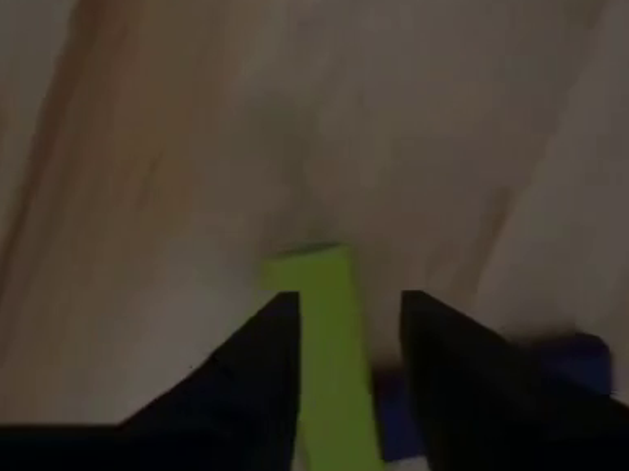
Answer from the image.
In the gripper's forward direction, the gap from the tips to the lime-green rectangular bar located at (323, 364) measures 0.031 m.
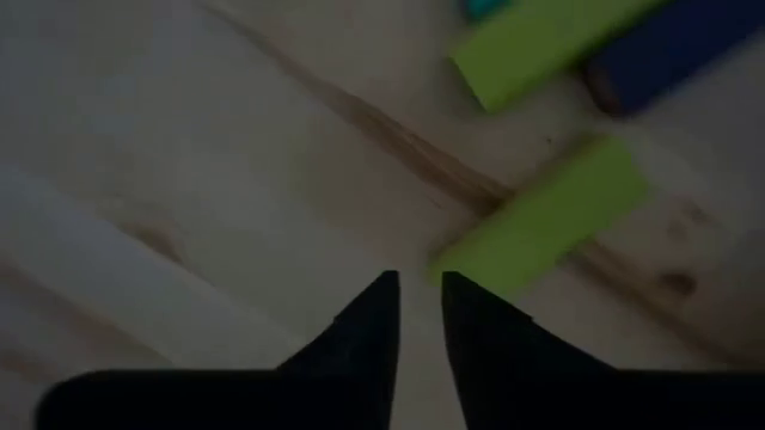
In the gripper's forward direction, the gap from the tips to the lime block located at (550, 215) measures 0.029 m.
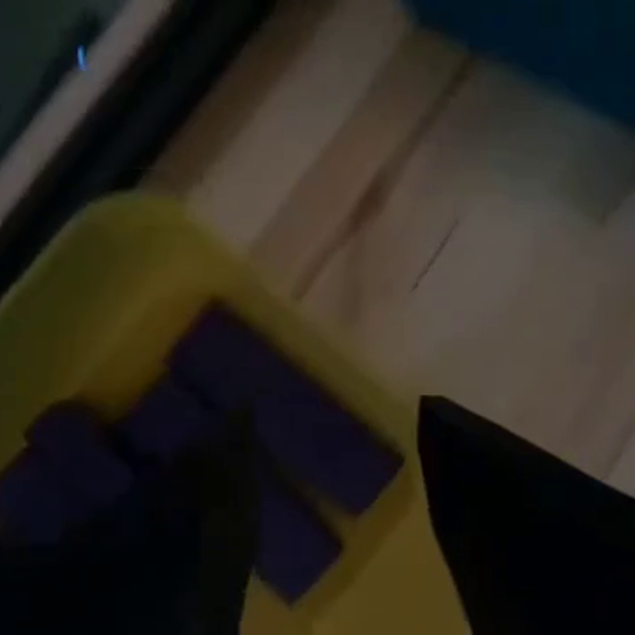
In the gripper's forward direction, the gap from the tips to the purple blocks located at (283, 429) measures 0.042 m.
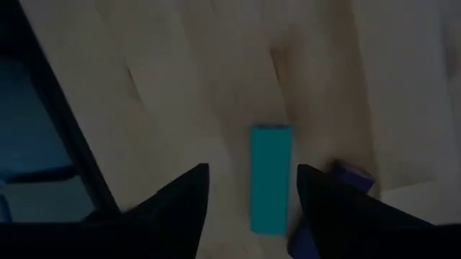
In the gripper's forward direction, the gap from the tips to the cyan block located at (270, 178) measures 0.033 m.
